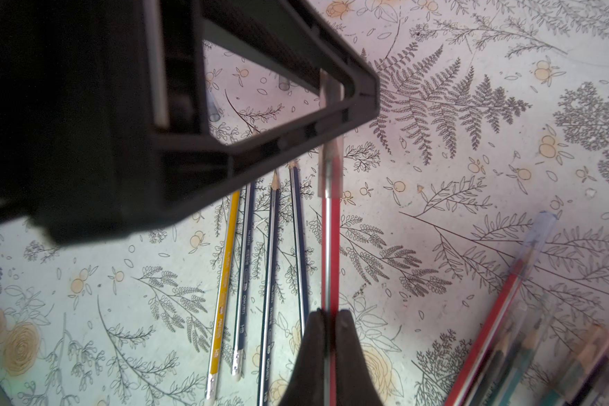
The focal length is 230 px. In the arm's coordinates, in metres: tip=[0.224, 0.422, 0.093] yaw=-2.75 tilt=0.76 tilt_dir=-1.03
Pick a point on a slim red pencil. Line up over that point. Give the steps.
Slim red pencil: pixel (330, 250)
Where the gripper would land: (345, 302)
Gap right in the image ≈ 0.001 m
Gap up in the image ≈ 0.028 m
Image right, in the arm's axes = (cos(yaw), sin(yaw)) = (cos(-2.75), sin(-2.75)) = (-0.924, -0.382)
Image up, in the arm's axes = (-sin(yaw), cos(yaw)) = (0.382, -0.924)
Move = gap right * image right + gap up * image up = 0.001 * (-0.924, -0.382) + 0.028 * (0.382, -0.924) = (0.010, -0.026) m
Target = tip + move = (0.224, 0.422) + (0.010, -0.026) = (0.234, 0.396) m
Distance to move = sqrt(0.010^2 + (-0.026)^2) = 0.028 m
Lined up before the move (within 0.02 m)? 0.028 >= 0.02, so no
